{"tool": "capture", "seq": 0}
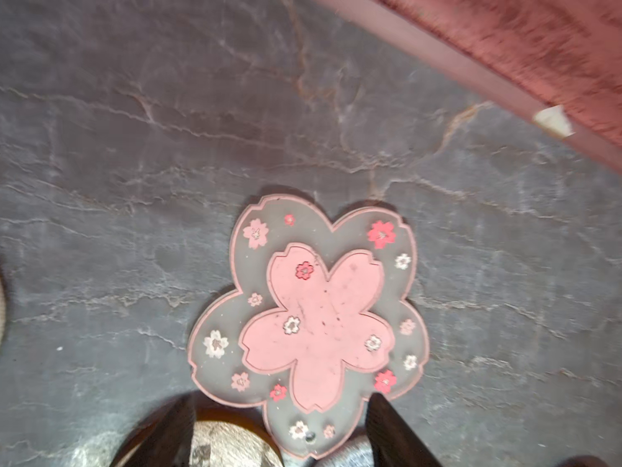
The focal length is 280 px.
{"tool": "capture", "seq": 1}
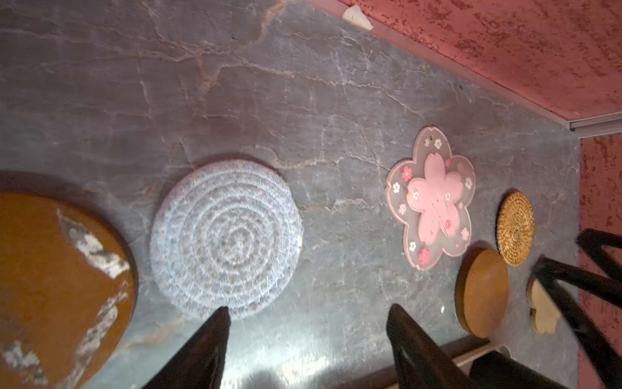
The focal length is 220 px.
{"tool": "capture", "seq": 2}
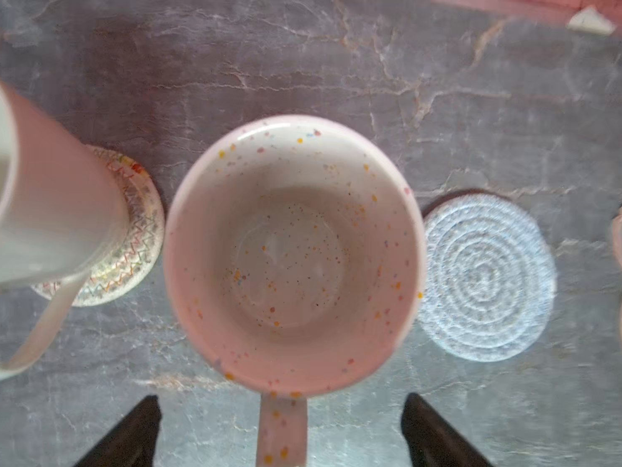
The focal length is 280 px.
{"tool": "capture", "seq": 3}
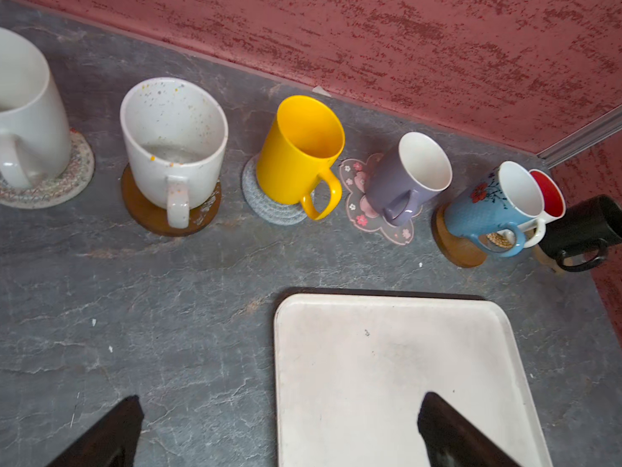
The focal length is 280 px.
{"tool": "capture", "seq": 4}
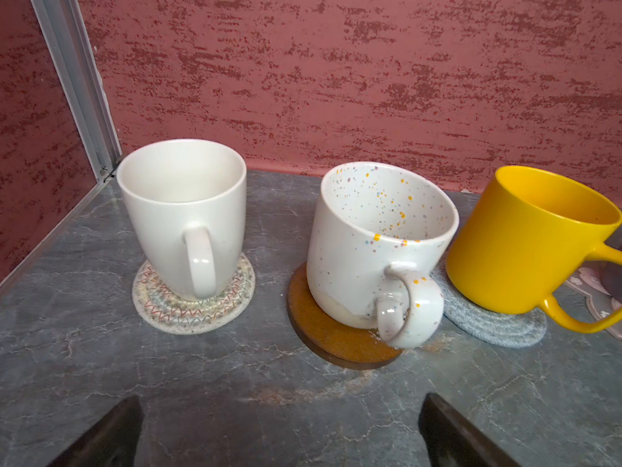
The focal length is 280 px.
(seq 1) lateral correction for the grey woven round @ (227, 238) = Left.
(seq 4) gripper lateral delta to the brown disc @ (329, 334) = Right by 1.5 inches.
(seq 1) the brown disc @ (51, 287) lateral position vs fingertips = Left by 5.3 inches.
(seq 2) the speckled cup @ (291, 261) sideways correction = Right by 0.3 inches.
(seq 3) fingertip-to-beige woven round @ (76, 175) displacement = Left by 8.6 inches, then up by 0.7 inches, then forward by 9.5 inches.
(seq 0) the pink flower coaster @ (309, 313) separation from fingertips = 3.2 inches.
